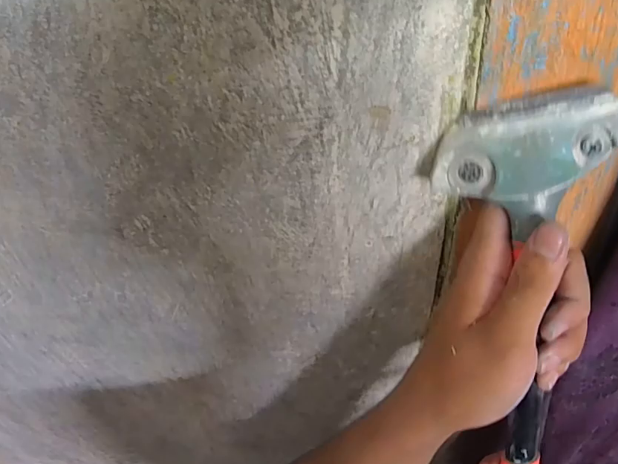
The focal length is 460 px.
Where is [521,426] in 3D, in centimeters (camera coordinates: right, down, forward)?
(11.2, 11.4, 22.0)

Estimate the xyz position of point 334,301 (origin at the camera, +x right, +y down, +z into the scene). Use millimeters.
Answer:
(15, 43, 282)

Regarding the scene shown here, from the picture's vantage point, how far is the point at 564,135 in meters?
0.18

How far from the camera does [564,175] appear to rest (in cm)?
18.7

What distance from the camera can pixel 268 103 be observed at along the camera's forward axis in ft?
0.63

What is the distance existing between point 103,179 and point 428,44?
16.8 centimetres

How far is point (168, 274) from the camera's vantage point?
260 mm

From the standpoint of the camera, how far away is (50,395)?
36.3 cm

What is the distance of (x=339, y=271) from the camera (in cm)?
26.6

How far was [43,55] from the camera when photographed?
16.9cm

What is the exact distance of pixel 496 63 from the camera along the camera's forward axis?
0.602 ft

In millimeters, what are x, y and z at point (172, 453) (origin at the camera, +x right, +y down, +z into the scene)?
(-160, 249, 455)

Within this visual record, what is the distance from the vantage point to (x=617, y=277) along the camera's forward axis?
0.778 feet
